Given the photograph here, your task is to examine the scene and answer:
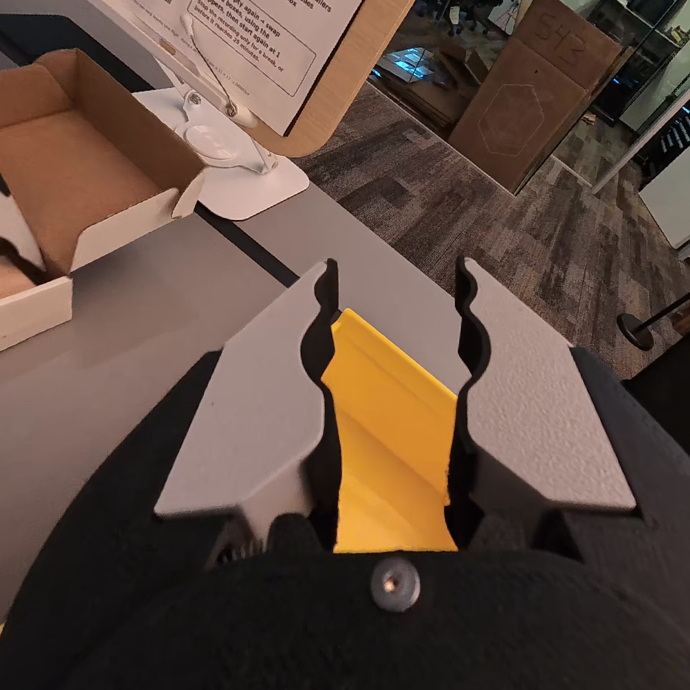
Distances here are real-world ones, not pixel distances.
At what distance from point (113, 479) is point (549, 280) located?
2369mm

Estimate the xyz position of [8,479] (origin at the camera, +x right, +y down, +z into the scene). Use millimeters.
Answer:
(-205, 79, 302)

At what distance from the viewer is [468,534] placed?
35.9 cm

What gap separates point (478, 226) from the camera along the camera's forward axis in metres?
2.103

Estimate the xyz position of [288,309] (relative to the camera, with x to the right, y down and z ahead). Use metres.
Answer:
(-0.014, -0.011, 0.110)

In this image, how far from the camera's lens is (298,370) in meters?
0.092

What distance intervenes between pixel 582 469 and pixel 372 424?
13.17 inches

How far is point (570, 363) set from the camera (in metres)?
0.084

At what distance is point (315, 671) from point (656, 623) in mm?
38

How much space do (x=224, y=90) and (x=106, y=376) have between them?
0.843 ft

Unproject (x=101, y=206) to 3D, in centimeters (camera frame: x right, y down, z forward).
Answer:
(-19.2, -11.6, 35.3)

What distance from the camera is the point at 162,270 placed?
0.417m

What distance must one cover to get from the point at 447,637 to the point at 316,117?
386 mm

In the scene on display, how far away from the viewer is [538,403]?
0.077 m

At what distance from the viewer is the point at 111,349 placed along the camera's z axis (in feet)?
1.192

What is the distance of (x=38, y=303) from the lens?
1.050 ft

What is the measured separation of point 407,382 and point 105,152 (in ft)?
1.071

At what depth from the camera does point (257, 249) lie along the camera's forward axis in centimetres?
47.4
